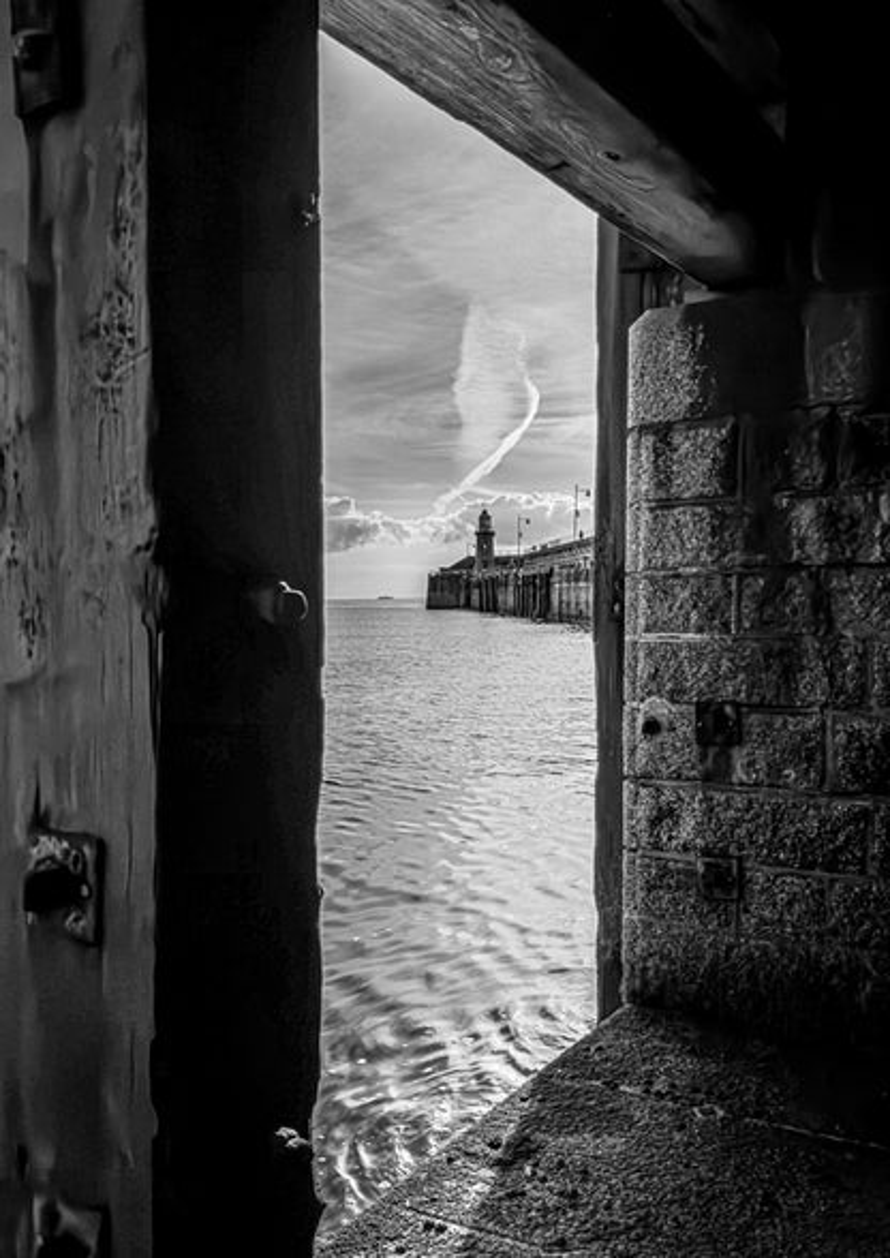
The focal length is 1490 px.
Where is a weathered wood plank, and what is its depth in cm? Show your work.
Position in the image: (612, 587)
Endpoints: (600, 1017), (612, 227)
Apparent span = √((612 - 600)² + (1017 - 227)²) = 790 px
Actual span ≈ 210.0 cm
Depth = focal length × actual span / apparent span = 1490 × 210.0 / 790 = 396.1 cm
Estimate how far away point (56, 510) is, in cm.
247.0
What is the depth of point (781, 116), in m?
3.51
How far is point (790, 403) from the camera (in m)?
3.54
